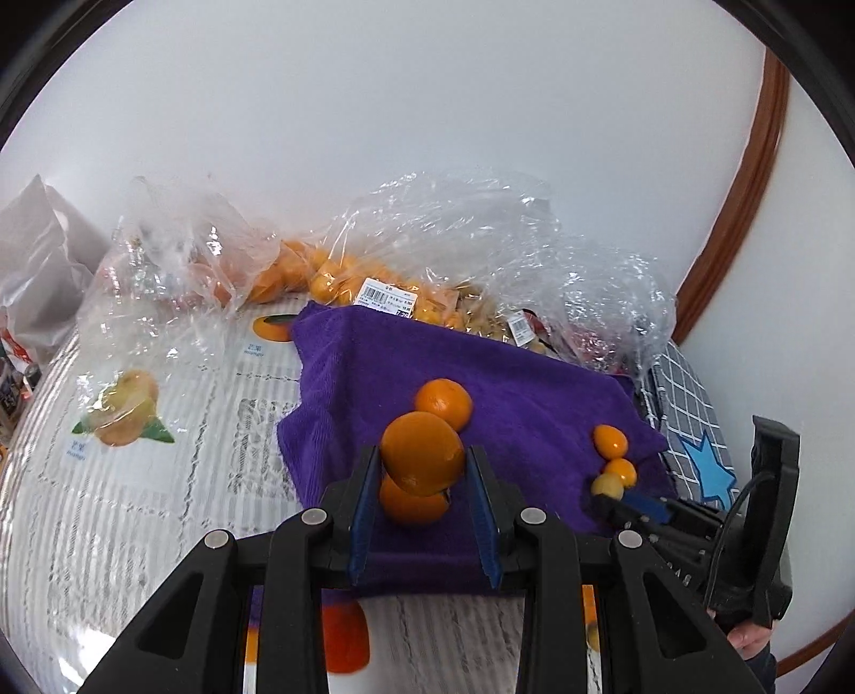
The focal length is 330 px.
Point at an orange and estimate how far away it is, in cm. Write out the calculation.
Position in the image: (422, 456)
Opposite edges: (403, 415), (441, 490)
Size in the image = sqrt((441 - 403)^2 + (490 - 415)^2) = 84 px
Actual size: about 3.1 cm
Distance = focal length * actual size / size in the image = 330 * 3.1 / 84 = 12.2 cm
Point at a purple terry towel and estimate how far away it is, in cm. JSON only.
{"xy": [366, 362], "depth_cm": 26.5}
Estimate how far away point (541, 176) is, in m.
0.372
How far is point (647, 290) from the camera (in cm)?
33.3
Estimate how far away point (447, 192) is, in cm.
32.6
